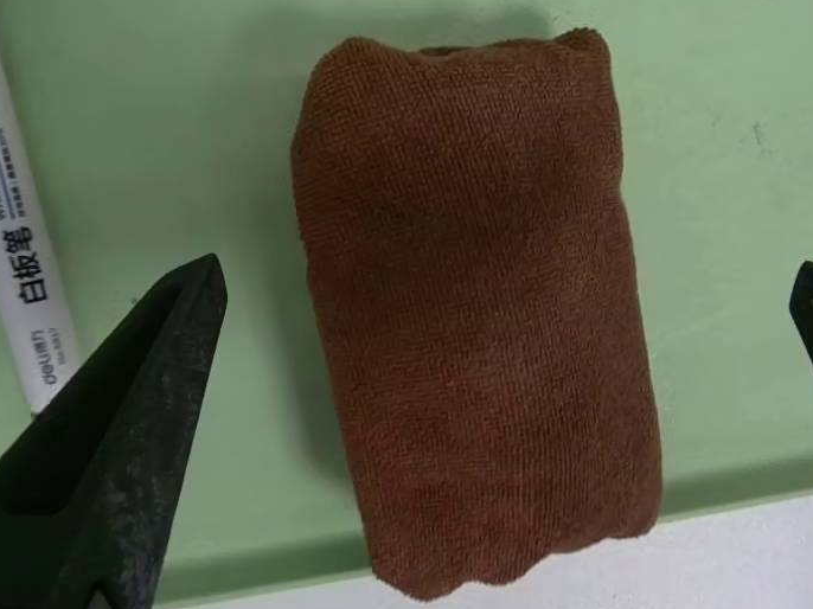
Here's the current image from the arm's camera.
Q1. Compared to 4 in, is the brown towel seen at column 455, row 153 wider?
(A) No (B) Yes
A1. A

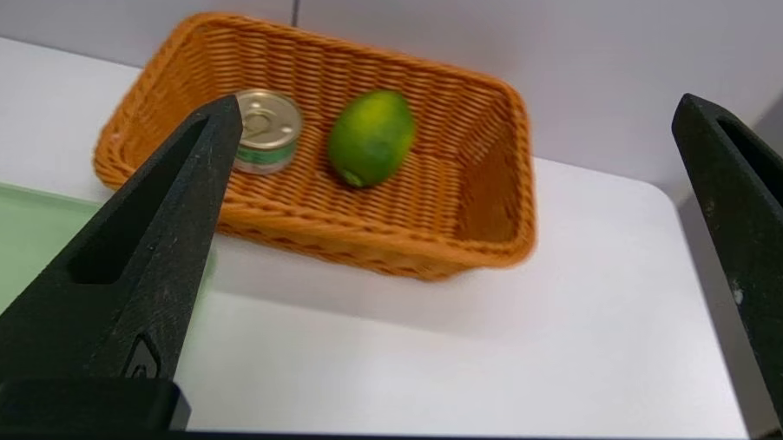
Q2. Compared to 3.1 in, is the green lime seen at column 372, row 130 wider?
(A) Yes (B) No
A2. B

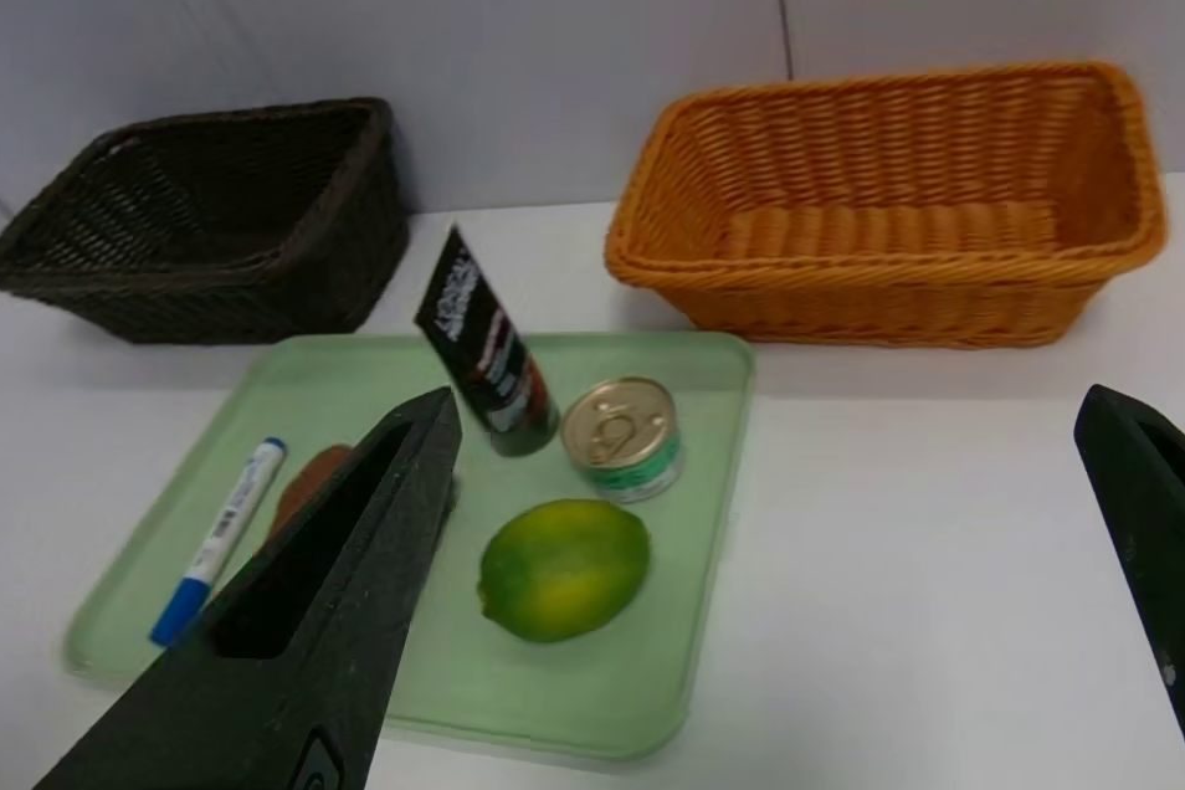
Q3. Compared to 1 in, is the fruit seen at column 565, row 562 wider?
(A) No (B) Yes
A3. B

